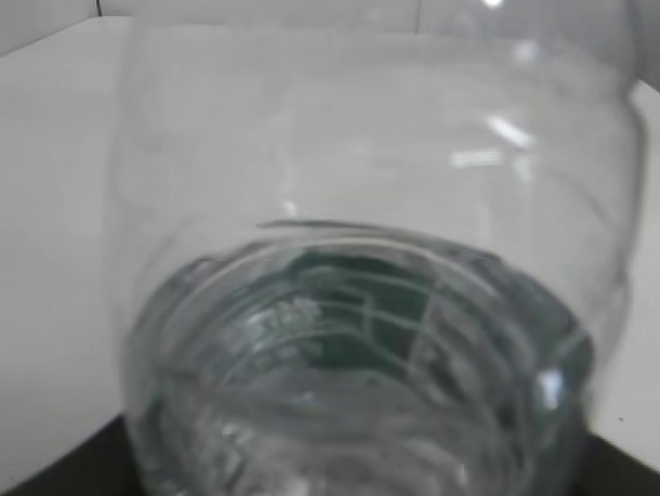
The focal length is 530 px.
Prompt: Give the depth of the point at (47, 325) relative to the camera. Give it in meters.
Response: 0.186 meters

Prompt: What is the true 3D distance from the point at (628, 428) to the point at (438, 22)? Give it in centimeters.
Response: 55.1 centimeters

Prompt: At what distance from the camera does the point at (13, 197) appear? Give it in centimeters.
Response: 26.1 centimeters

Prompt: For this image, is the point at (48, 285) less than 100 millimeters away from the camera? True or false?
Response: false

